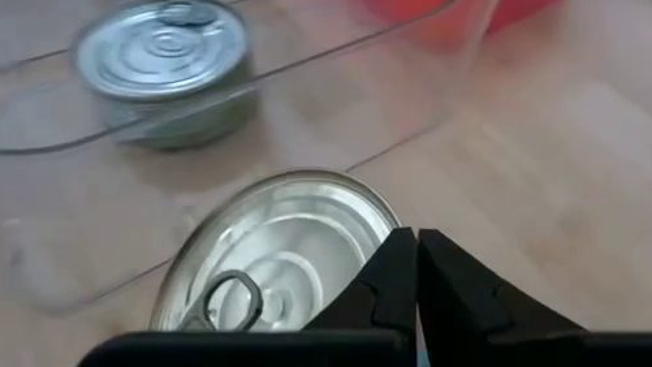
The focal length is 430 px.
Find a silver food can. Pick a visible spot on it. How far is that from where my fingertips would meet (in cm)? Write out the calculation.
Where the fingertips would meet: at (412, 244), depth ≈ 10.9 cm
Silver food can: at (163, 54), depth ≈ 21.8 cm
Forward = object depth − fingertip depth = 21.8 − 10.9 = 10.9 cm
Right of the fingertips ≈ -11.8 cm
Down from the fingertips ≈ -8.0 cm
Straight-line distance = √(forward² + right² + down²) = √(10.9² + (-11.8)² + (-8.0)²) = 17.9 cm
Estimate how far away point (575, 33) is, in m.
0.32
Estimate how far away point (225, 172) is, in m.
0.21
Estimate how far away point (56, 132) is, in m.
0.22
